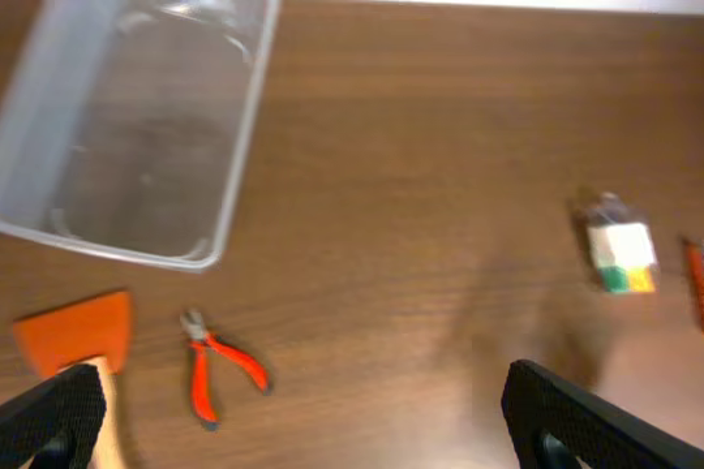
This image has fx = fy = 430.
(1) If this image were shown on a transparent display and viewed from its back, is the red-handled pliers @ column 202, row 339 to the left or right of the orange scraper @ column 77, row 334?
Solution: left
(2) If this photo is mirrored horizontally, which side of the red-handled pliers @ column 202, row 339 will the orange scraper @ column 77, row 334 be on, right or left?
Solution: right
